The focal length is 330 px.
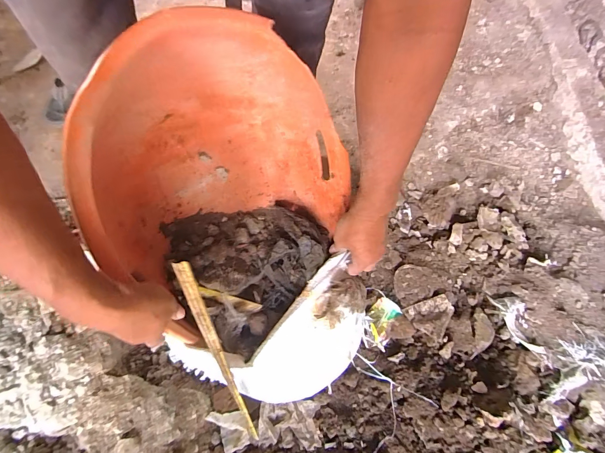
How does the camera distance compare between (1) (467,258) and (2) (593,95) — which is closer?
(1) (467,258)

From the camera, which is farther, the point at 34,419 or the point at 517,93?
the point at 517,93

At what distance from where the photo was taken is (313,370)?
1.842 ft

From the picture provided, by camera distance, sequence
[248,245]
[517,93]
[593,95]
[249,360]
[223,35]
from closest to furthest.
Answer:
[223,35] < [249,360] < [248,245] < [593,95] < [517,93]

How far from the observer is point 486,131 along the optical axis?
0.920m

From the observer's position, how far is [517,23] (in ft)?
3.388

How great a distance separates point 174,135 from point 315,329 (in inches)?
14.97

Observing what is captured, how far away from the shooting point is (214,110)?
530 mm

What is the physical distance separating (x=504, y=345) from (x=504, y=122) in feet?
2.007

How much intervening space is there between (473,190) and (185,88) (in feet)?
2.241

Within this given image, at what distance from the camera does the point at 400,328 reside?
664 mm

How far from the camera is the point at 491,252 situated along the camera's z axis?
2.409ft

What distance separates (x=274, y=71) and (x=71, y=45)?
0.254 meters

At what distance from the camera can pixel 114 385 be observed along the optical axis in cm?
60.7

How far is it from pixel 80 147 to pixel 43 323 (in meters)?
0.514

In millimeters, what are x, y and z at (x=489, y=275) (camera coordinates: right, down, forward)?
(404, 105, 713)

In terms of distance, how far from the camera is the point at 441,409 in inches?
22.06

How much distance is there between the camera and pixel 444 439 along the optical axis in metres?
0.542

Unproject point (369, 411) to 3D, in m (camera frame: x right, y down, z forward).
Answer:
(0.124, 0.345, 0.618)

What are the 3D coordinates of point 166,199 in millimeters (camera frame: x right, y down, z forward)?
(-215, -42, 523)

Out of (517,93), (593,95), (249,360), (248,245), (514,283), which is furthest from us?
(517,93)

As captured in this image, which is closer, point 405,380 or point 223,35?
point 223,35

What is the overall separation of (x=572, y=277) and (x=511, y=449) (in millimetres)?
360
